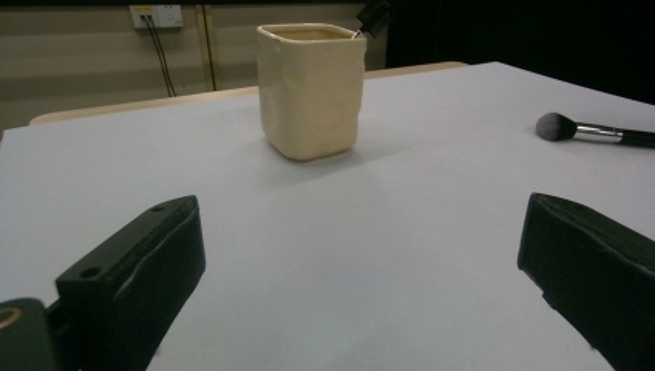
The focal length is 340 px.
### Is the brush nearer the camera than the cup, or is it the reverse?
That would be the cup.

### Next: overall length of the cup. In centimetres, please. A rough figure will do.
I'd put the cup at 14 centimetres.

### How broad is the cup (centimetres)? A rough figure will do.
Around 9 centimetres, I'd say.

